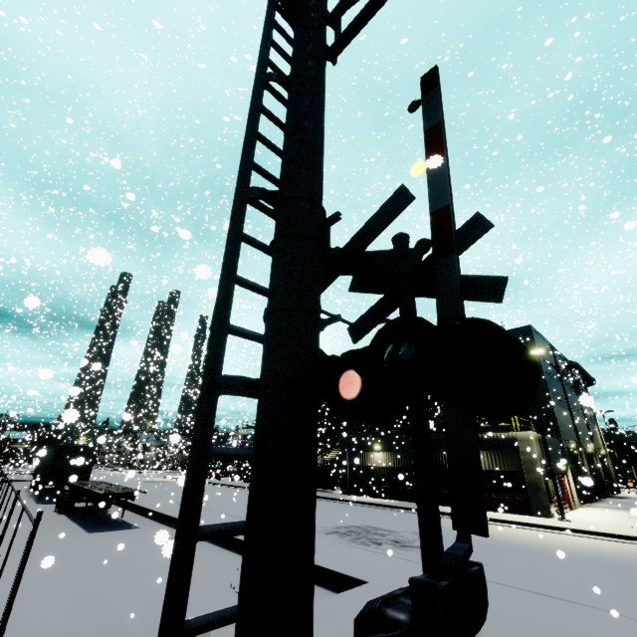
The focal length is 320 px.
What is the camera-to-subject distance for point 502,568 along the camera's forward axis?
10219 mm

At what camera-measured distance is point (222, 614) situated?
201 centimetres

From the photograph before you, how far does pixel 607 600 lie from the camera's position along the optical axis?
7941mm

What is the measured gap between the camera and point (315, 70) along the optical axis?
3.61m

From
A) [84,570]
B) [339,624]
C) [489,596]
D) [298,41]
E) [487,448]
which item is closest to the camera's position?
[298,41]

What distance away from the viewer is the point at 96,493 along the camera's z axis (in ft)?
50.8

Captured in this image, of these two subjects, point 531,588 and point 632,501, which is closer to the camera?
point 531,588

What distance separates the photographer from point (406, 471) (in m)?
26.4

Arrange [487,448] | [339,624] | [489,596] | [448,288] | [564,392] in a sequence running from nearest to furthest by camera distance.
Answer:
1. [448,288]
2. [339,624]
3. [489,596]
4. [487,448]
5. [564,392]

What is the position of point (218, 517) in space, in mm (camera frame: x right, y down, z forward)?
(-5172, 10267, 16469)

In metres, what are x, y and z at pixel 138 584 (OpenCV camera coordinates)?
(-4.93, 7.31, 8.74)

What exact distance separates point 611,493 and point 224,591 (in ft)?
162

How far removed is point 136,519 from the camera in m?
18.1

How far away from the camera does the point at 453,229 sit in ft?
10.7

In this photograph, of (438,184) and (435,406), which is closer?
(438,184)

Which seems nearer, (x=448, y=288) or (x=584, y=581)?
(x=448, y=288)

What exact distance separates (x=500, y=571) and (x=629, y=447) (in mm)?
85761

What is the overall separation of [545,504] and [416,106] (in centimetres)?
2397

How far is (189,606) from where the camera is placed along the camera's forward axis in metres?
7.54

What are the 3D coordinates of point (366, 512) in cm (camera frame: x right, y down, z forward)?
(323, 1294, 2128)

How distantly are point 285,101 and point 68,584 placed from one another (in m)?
11.7

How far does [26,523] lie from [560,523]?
27623mm

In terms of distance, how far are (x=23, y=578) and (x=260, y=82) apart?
12.4 m
